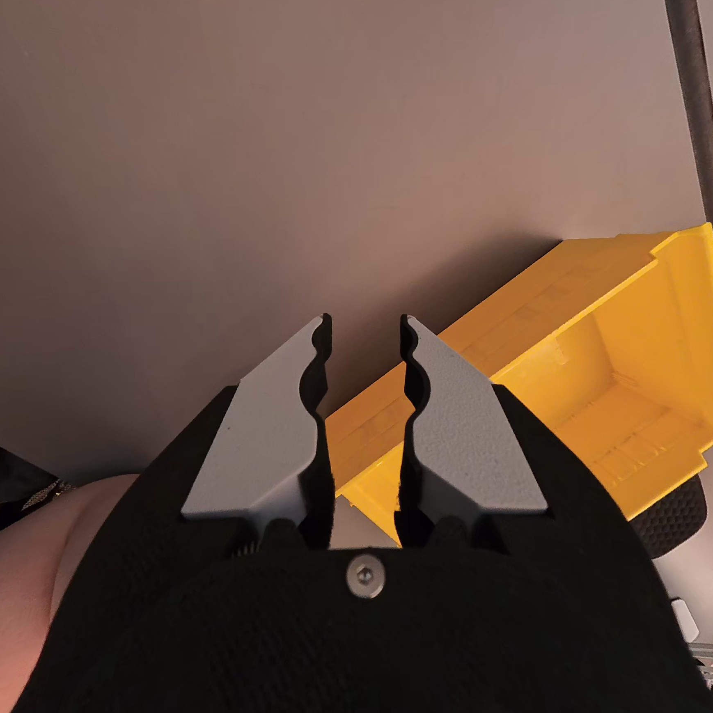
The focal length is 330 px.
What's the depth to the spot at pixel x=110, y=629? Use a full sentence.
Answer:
By my estimate, the spot at pixel x=110, y=629 is 0.051 metres from the camera.
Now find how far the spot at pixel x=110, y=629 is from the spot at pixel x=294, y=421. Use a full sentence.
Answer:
The 3D distance between the spot at pixel x=294, y=421 and the spot at pixel x=110, y=629 comes to 0.045 metres.
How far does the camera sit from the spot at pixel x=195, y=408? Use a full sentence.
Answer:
The z-distance from the camera to the spot at pixel x=195, y=408 is 0.275 metres.
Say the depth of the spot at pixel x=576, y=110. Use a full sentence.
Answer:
From the viewpoint of this photo, the spot at pixel x=576, y=110 is 0.236 metres away.
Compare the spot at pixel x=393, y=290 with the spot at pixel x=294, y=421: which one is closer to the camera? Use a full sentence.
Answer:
Between the spot at pixel x=393, y=290 and the spot at pixel x=294, y=421, the one closer to the camera is the spot at pixel x=294, y=421.
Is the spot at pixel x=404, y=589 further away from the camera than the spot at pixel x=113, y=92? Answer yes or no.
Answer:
No.
